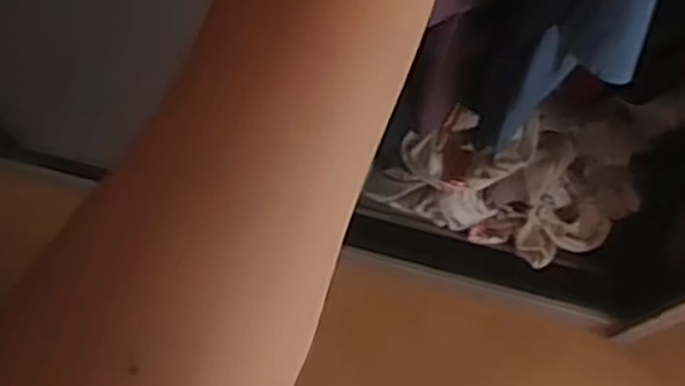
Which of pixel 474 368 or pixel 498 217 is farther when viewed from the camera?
pixel 474 368

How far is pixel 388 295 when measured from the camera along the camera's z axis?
1.45m

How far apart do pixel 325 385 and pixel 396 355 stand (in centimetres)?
13.8

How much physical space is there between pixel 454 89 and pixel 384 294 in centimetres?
51.3

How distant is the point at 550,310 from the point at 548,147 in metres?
0.34

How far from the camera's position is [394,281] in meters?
1.45

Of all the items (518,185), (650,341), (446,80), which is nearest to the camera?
(446,80)

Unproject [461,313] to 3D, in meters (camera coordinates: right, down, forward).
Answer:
(0.212, 0.214, 1.462)

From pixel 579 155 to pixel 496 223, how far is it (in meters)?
0.17

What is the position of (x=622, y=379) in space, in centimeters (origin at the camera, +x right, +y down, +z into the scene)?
(47.9, 31.9, 141.9)

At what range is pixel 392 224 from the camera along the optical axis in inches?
56.44

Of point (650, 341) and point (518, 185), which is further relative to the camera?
point (650, 341)

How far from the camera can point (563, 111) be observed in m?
1.24

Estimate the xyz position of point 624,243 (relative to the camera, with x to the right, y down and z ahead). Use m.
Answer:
(0.460, 0.082, 1.347)

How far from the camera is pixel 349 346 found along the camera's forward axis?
1435 mm

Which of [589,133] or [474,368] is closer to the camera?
[589,133]

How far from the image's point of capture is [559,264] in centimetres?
143.0

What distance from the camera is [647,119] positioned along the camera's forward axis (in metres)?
1.21

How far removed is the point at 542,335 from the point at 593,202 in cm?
31.0

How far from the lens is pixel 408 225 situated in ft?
4.63

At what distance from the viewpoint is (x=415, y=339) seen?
1456mm

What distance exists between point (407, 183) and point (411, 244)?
0.18 metres

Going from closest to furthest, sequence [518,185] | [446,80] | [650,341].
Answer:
1. [446,80]
2. [518,185]
3. [650,341]
